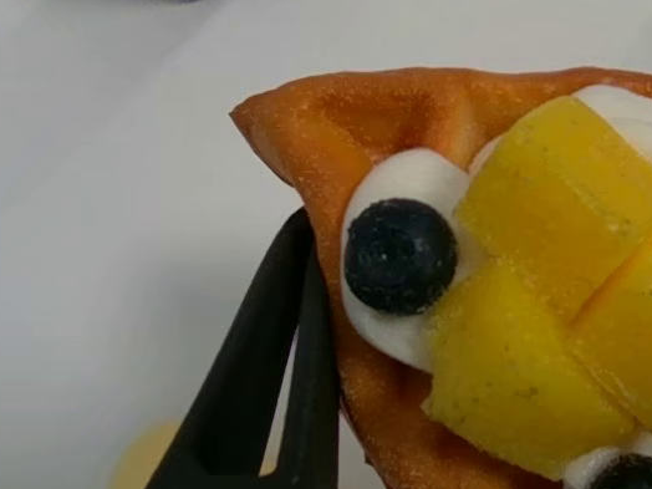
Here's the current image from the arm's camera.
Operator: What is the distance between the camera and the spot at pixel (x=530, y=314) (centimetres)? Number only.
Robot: 8.8
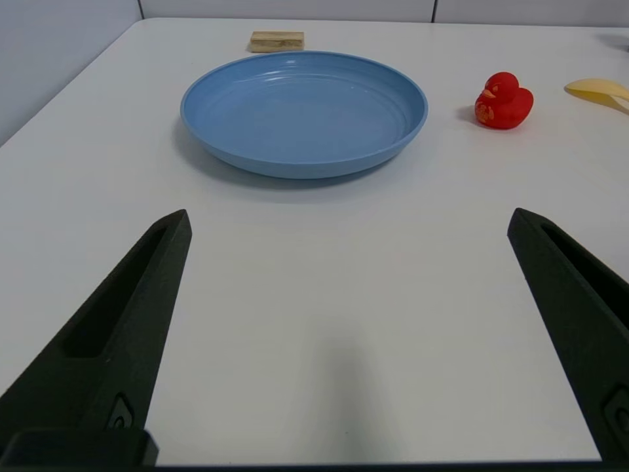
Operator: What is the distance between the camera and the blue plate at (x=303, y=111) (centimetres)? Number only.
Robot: 37.6
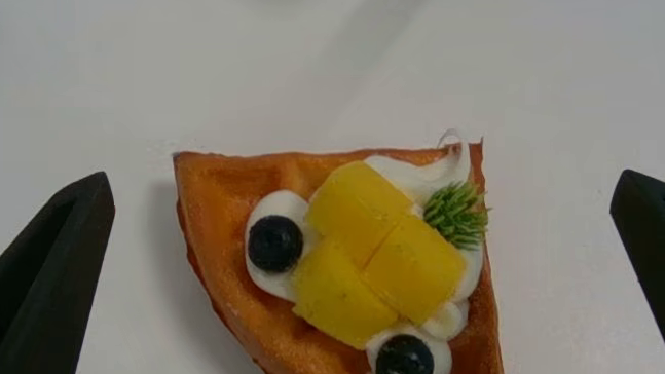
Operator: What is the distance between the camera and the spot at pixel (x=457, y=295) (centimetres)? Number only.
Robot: 15.0
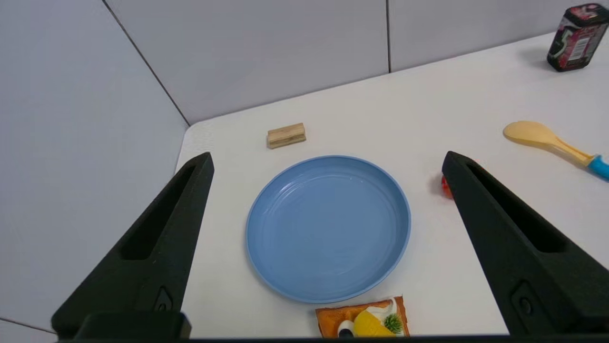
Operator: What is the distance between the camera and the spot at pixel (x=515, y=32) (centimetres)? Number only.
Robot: 53.8
